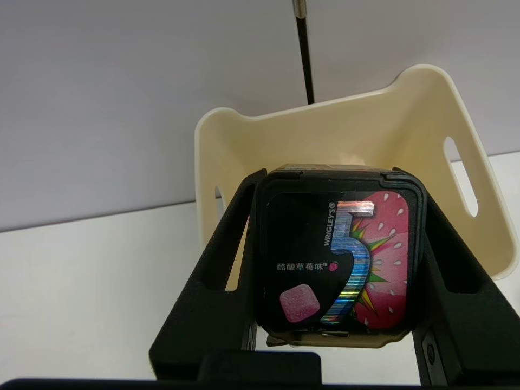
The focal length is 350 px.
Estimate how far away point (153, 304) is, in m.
0.264
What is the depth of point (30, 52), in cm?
14.2
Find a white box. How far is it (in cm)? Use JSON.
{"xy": [407, 130], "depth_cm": 20.8}
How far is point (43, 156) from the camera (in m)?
0.209
